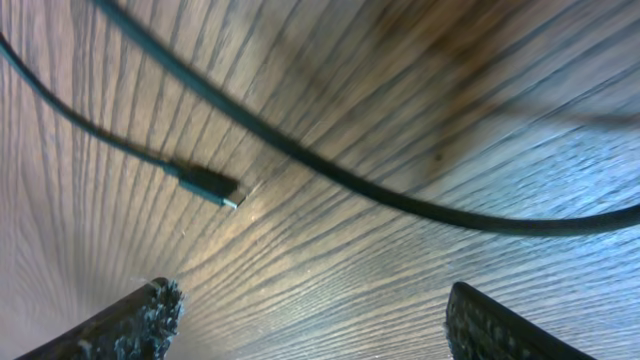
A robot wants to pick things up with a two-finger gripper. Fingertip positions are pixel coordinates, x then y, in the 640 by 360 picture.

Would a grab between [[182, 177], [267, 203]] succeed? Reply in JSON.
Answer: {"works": false, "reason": "slips"}

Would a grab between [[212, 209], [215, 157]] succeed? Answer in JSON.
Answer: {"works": true}

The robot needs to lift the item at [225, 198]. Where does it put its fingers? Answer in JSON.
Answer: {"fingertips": [[206, 205], [210, 156]]}

